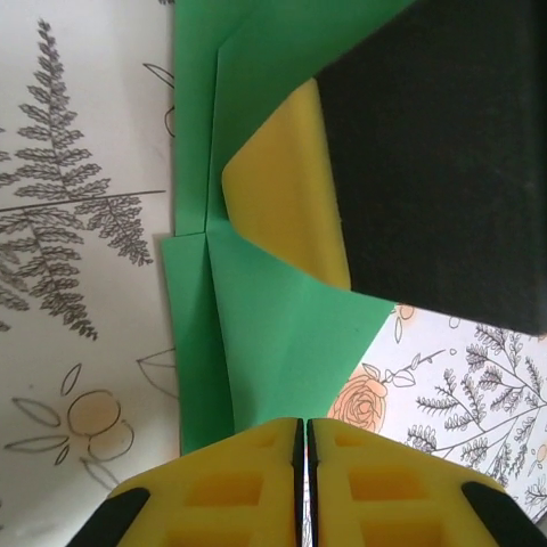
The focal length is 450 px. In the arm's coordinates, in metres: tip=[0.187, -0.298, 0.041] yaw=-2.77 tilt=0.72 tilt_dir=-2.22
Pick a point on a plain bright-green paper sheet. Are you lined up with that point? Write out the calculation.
Plain bright-green paper sheet: pixel (269, 341)
Spot straight below the gripper: (243, 399)
Offset right in the image ≈ 0.008 m
Offset up in the image ≈ 0.014 m
Image right, in the arm's axes = (cos(yaw), sin(yaw)) = (cos(-2.77), sin(-2.77)) = (-0.932, -0.363)
Image up, in the arm's axes = (-sin(yaw), cos(yaw)) = (0.363, -0.932)
Move = offset right × image right + offset up × image up = 0.008 × (-0.932, -0.363) + 0.014 × (0.363, -0.932) = (-0.002, -0.016) m
Target = tip + move = (0.187, -0.298) + (-0.002, -0.016) = (0.185, -0.314) m
Length of the move = √((-0.002)² + (-0.016)²) = 0.016 m
Lined up (within 0.02 m)? 0.016 < 0.02, so yes
